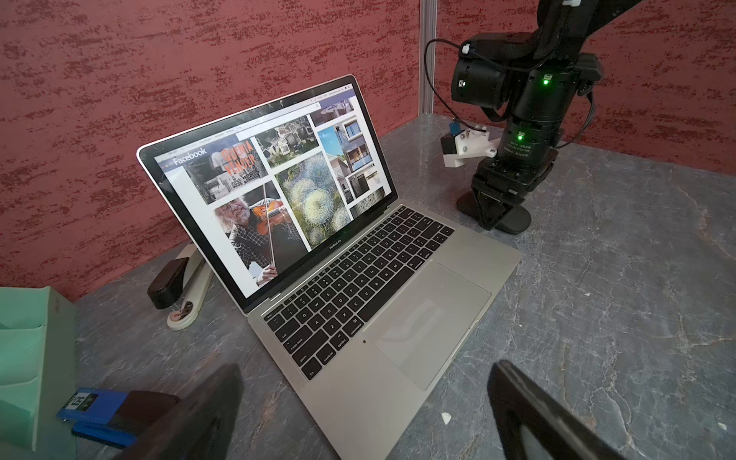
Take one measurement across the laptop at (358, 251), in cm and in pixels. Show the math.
Physical size: about 35.7 cm
Edge pixels: (259, 105), (442, 373)
Size in the image = sqrt((442 - 259)^2 + (373 - 105)^2) = 325 px
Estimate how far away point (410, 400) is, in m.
0.24
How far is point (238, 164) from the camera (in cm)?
31.3
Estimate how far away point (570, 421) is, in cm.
6.5
